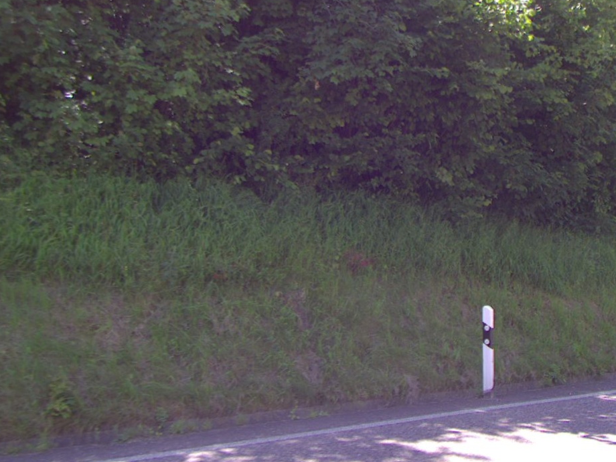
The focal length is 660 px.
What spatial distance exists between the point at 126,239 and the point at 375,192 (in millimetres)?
5564

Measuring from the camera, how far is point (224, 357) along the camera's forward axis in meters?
7.26

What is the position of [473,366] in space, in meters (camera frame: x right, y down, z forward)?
(2.25, 1.76, 8.74)

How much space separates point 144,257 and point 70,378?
1.98m

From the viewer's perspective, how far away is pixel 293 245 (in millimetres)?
9334

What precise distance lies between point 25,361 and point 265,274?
3236mm

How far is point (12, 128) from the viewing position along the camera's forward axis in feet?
32.6

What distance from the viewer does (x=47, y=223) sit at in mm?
7824

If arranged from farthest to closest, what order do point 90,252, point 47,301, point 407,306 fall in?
point 407,306 → point 90,252 → point 47,301

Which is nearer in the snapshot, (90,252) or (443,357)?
(90,252)

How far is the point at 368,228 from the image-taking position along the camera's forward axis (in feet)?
34.0

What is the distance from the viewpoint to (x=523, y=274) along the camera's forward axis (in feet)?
37.4

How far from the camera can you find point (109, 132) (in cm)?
893

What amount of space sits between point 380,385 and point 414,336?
1251 mm

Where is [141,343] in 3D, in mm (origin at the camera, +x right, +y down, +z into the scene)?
(-1738, 1136, 6983)

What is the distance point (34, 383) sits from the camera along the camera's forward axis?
6140 mm

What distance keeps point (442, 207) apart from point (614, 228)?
4979 millimetres

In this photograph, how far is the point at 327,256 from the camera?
31.5 feet

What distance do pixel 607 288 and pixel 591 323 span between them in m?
1.56

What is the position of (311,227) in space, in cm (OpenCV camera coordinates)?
(6, -4, 990)

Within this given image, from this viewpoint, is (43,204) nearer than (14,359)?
No

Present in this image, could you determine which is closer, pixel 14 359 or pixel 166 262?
pixel 14 359

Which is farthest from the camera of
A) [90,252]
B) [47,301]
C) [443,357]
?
[443,357]
